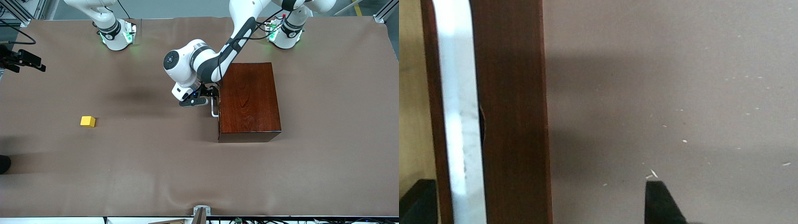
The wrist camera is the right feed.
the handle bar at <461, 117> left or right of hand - left
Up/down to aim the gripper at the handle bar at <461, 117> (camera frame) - up
